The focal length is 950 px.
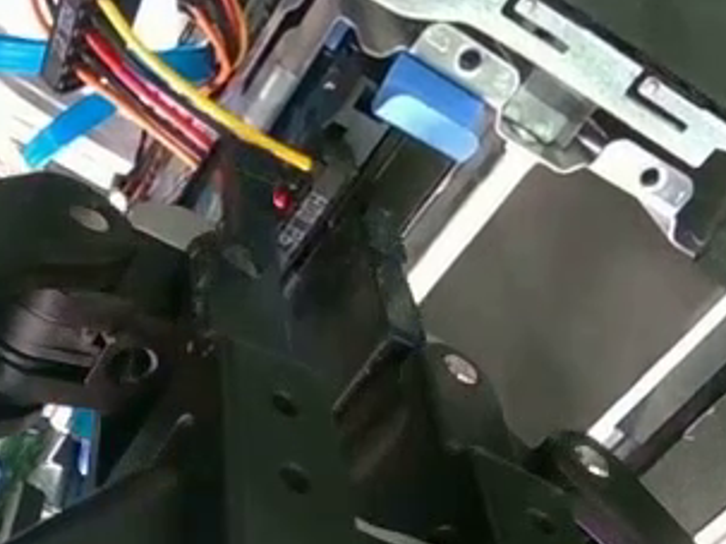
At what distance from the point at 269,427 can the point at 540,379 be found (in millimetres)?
144

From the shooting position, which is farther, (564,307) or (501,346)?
(501,346)

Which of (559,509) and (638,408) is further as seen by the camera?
(638,408)

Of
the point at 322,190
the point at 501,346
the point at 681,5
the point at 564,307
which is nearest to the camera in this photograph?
the point at 681,5

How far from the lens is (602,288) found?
21.7 cm

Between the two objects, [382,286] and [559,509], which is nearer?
[559,509]

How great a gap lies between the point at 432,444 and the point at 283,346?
2.1 centimetres

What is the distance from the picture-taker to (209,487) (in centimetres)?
8.1

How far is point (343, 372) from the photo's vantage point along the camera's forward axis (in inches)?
5.29

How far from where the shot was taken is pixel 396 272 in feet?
0.483

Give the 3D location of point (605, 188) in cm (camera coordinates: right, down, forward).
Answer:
(5.9, -2.1, 24.4)

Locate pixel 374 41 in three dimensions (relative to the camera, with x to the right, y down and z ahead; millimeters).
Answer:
(2, -36, 149)

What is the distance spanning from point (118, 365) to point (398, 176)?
0.067m

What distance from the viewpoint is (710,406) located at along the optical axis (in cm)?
16.5

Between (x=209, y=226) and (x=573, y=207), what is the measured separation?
14.7 centimetres

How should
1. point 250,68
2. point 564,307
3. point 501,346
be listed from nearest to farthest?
point 250,68
point 564,307
point 501,346

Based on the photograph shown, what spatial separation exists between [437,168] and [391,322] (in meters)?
0.039

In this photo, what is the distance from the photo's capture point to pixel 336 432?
9.3cm

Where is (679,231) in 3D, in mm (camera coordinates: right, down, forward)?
(51, -7, 165)

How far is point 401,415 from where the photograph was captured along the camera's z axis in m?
0.121

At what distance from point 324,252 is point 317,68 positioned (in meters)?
0.031

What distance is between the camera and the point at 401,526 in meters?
0.109

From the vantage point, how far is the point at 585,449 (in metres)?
0.130
